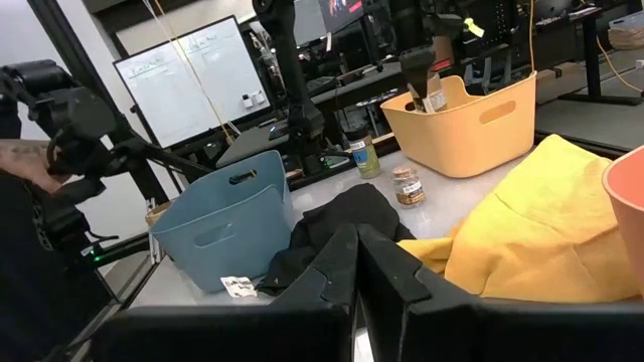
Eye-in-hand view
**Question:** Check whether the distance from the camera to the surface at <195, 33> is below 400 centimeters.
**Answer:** yes

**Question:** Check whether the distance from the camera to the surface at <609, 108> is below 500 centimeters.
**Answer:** yes

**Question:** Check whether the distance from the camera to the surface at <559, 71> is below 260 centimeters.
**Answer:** no

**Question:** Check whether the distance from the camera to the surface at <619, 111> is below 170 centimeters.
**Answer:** no

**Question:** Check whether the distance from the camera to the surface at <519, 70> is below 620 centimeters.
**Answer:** yes

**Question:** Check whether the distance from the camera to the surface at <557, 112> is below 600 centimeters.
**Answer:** yes

